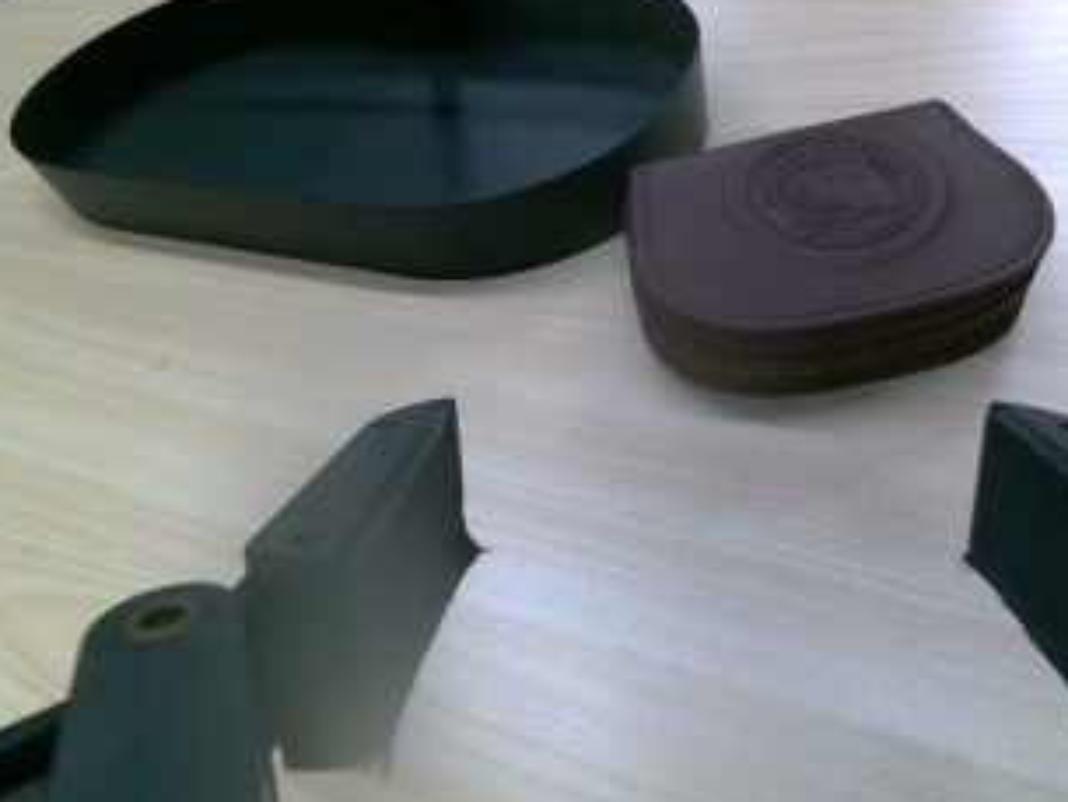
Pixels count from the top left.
Question: Which object has the greater depth, the pouch or the black oval tray?
Answer: the black oval tray

Question: Does the pouch measure wider than 20 centimetres across?
Answer: no

